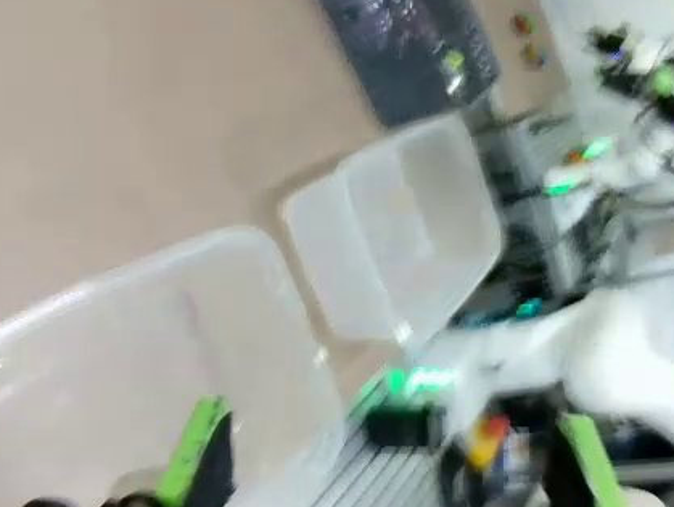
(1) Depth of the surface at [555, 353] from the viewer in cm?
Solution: The camera is separated from the surface at [555, 353] by 85.9 centimeters.
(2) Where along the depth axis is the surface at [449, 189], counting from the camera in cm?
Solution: The depth of the surface at [449, 189] is 93.9 centimeters.
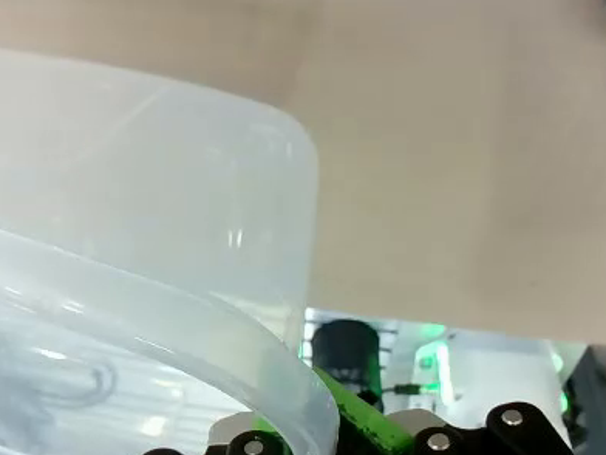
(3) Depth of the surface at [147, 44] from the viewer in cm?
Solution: The camera is separated from the surface at [147, 44] by 31.1 centimeters.
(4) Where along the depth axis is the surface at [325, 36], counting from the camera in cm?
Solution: The depth of the surface at [325, 36] is 30.6 centimeters.
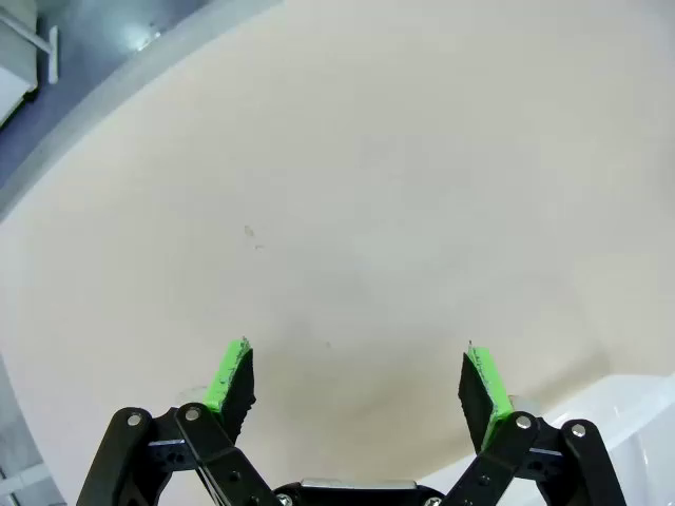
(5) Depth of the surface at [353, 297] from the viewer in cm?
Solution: The camera is separated from the surface at [353, 297] by 24.2 centimeters.
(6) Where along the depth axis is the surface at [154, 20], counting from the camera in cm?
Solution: The depth of the surface at [154, 20] is 116.4 centimeters.
